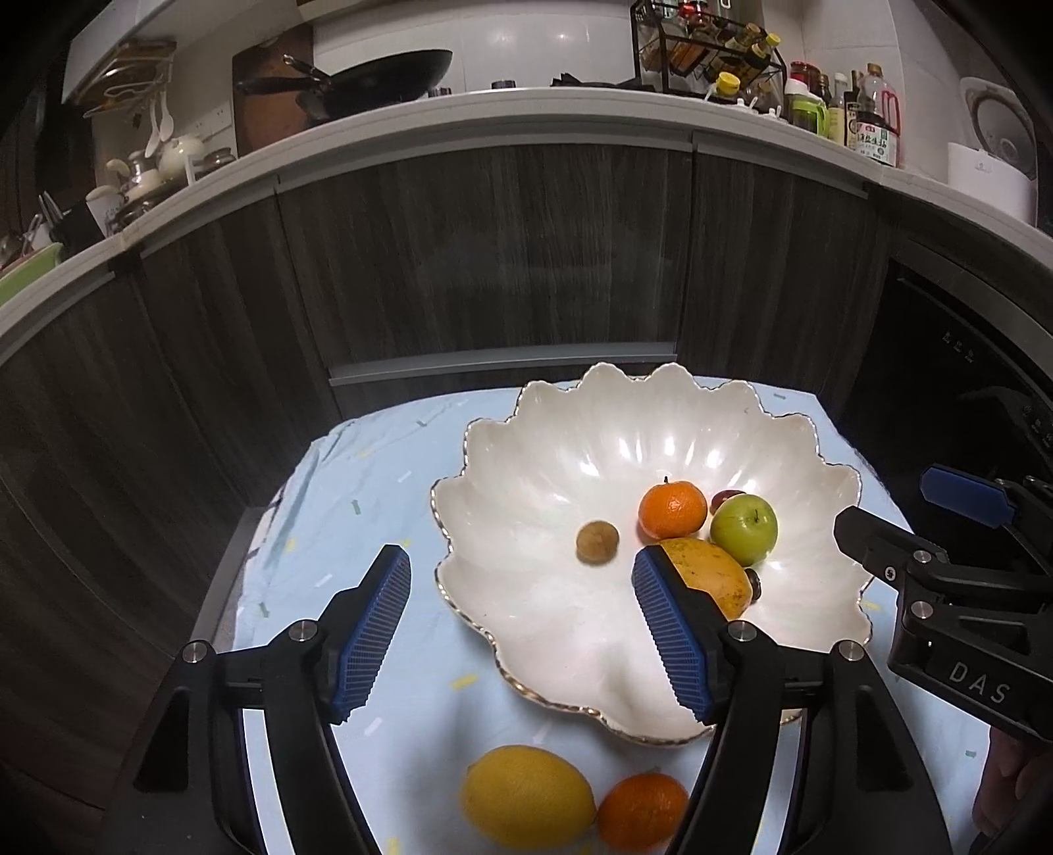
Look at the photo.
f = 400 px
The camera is 24 cm above the table.
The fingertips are 12 cm off the table.
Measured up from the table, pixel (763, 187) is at 24 cm.
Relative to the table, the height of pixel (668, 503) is 5 cm.
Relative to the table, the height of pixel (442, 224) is 15 cm.
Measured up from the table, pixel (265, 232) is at 19 cm.
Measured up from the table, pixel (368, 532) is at 0 cm.
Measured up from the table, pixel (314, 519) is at 0 cm.
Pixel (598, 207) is 17 cm above the table.
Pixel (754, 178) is 25 cm above the table.
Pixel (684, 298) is 4 cm above the table.
